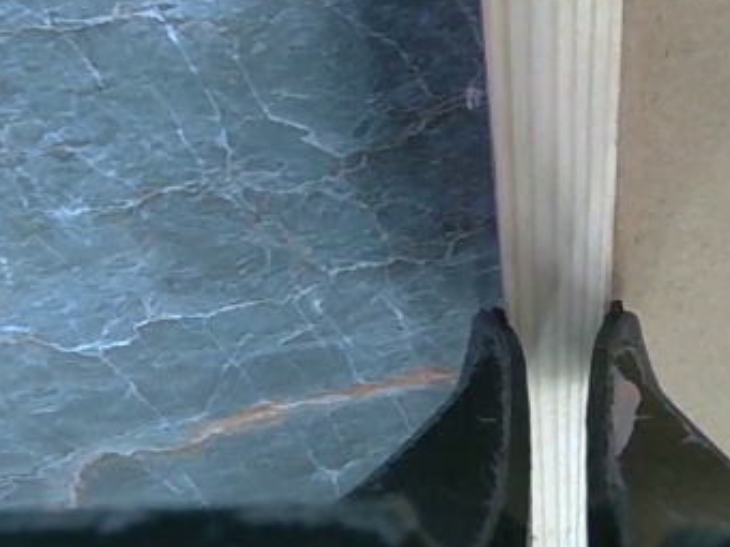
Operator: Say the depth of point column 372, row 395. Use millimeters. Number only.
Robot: 183
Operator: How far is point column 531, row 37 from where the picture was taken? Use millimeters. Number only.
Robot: 102
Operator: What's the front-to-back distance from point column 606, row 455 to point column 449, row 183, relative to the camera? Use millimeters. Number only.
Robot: 56
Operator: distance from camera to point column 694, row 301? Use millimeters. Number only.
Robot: 156
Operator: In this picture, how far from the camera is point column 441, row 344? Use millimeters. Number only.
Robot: 171
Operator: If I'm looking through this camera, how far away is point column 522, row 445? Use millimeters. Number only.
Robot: 90
